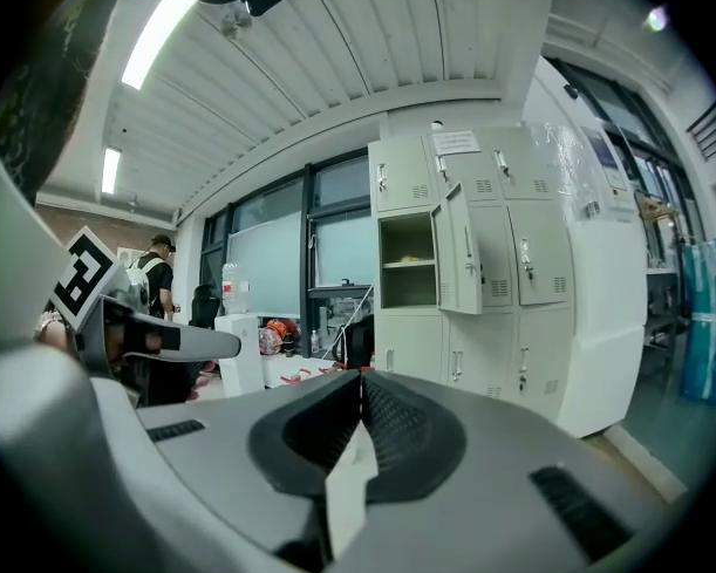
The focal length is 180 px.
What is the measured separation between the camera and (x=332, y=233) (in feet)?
5.751

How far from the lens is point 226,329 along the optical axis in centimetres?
126.8

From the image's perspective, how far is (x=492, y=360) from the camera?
0.582 metres

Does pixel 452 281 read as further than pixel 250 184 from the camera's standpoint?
No

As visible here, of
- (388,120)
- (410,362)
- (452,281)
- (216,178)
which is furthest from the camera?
(216,178)

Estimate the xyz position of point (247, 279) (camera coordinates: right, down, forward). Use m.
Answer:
(-1.036, -0.063, 1.514)

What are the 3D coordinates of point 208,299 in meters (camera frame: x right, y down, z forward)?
(-1.744, 0.156, 1.707)

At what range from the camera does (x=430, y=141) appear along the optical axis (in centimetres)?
69.7

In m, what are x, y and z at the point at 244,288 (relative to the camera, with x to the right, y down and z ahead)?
(-1.040, 0.024, 1.465)

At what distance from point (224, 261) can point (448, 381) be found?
10.238ft

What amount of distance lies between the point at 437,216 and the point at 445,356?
22.95 inches

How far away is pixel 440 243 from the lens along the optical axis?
668mm

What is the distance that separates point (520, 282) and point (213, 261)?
12.434ft

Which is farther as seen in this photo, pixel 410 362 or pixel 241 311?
pixel 241 311

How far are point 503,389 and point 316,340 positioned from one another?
1.580 meters

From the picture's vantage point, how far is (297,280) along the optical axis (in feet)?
6.201

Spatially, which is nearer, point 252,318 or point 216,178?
point 252,318

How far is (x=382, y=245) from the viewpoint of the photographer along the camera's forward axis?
824 mm

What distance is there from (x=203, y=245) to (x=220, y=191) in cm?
127.1

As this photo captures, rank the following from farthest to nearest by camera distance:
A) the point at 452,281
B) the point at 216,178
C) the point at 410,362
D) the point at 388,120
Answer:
the point at 216,178, the point at 388,120, the point at 410,362, the point at 452,281

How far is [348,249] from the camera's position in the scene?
5.488 ft

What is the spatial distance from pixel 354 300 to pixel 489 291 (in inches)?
46.62

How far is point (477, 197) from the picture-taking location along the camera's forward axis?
0.623 meters
